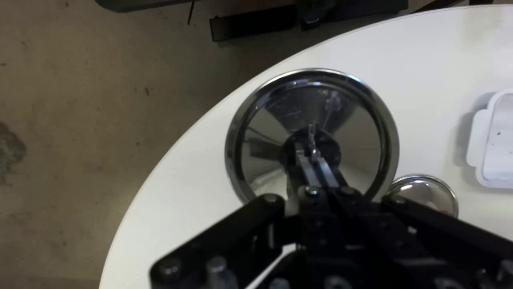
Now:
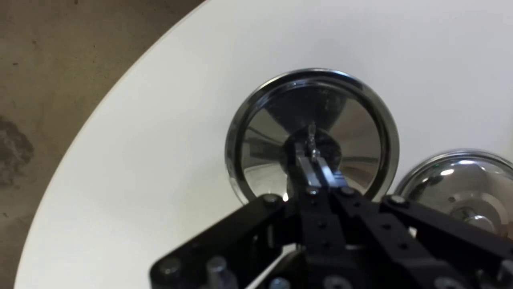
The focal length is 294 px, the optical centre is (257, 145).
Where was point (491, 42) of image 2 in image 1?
[433, 110]
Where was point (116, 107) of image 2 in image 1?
[186, 145]
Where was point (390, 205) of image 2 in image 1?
on the gripper
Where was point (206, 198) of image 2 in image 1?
hidden
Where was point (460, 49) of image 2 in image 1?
[416, 113]
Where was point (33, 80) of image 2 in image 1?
[23, 81]
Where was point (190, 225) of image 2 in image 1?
hidden
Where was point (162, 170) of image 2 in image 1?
[218, 188]
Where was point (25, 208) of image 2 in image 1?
[19, 206]
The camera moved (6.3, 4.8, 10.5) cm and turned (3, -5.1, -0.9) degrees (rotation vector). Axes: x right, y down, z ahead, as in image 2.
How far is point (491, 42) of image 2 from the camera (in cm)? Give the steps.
Match in image 1: (433, 110)
Lens distortion: small
With the camera's turn undone = (433, 110) rotated by (-3, 5.1, 0.9) degrees = (470, 127)
Disparity in y = 127 - 42 = 85 px
Pixels from centre = 127 - 145 = -18 px
Depth = (focal length × move down - pixels from centre × move ahead) / disparity = (294 × 4.8 - (-18) × 10.5) / 85 = (1411.2 - (-189)) / 85 = 1600.2 / 85 = 18.8 cm
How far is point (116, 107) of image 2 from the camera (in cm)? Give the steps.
Match in image 1: (186, 145)
Lens distortion: small
With the camera's turn undone = (186, 145) rotated by (-3, 5.1, 0.9) degrees = (213, 159)
Disparity in x = 213 - 116 = 97 px
Pixels from centre = 213 - 257 = -44 px
Depth = (focal length × move right - pixels from centre × move ahead) / disparity = (294 × 6.3 - (-44) × 10.5) / 97 = (1852.2 - (-462)) / 97 = 2314.2 / 97 = 23.9 cm
